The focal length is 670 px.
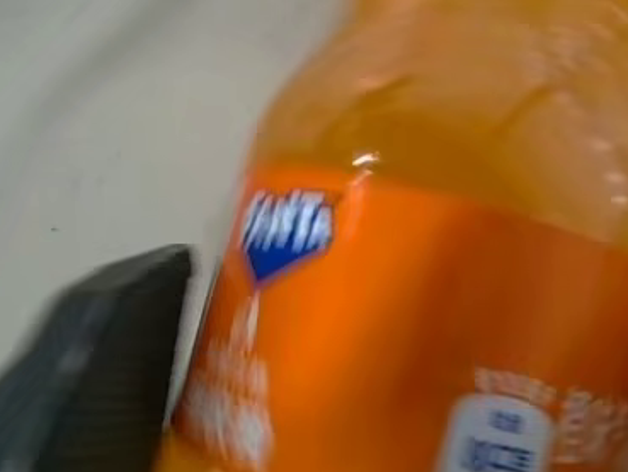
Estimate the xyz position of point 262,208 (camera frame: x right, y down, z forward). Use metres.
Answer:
(-0.006, -0.003, 0.080)

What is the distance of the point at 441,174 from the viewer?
0.072m

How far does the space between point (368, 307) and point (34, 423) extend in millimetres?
33

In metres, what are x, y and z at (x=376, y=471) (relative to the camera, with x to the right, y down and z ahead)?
(0.007, 0.024, 0.069)

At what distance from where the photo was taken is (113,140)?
128 mm

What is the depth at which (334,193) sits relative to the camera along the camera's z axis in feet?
0.242

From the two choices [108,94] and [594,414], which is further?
[108,94]

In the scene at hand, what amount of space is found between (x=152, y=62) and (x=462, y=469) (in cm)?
9.5

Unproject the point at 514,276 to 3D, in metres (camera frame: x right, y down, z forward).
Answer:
(0.021, 0.004, 0.070)

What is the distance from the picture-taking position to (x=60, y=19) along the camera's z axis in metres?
0.136

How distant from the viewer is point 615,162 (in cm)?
7.7

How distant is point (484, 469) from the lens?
69 mm

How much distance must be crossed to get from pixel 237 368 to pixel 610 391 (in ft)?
0.137

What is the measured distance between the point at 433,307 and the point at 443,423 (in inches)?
0.47

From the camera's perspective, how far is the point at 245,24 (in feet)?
0.411

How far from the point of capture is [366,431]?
0.228 feet

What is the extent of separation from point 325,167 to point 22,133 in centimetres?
8.2

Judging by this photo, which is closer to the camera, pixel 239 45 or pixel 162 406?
pixel 162 406

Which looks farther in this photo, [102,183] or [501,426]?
[102,183]

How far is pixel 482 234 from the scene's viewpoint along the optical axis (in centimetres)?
7.0
